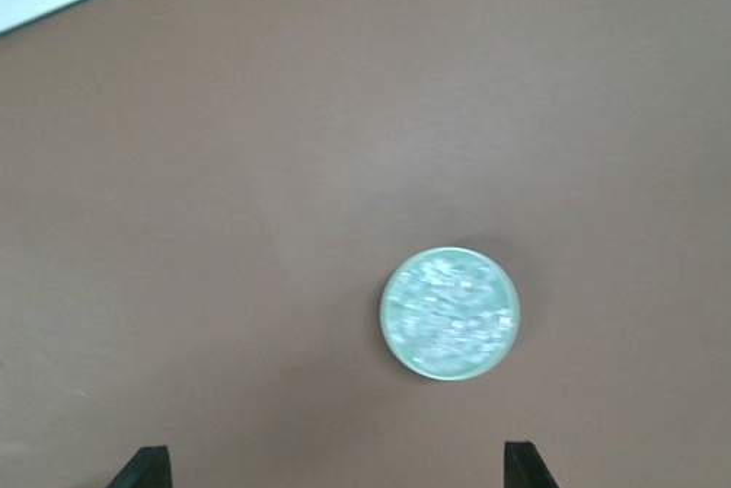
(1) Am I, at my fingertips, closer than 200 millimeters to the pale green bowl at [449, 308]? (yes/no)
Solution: No.
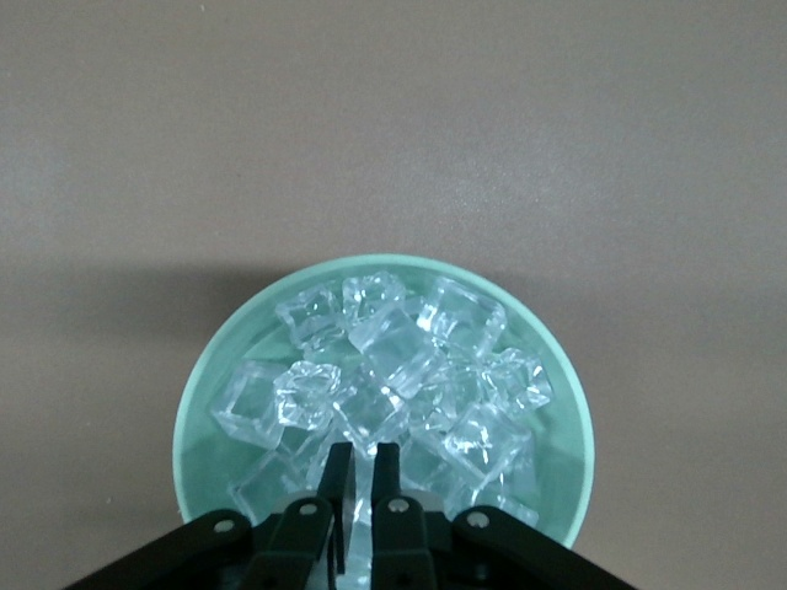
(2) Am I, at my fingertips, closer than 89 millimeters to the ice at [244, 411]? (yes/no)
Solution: Yes.
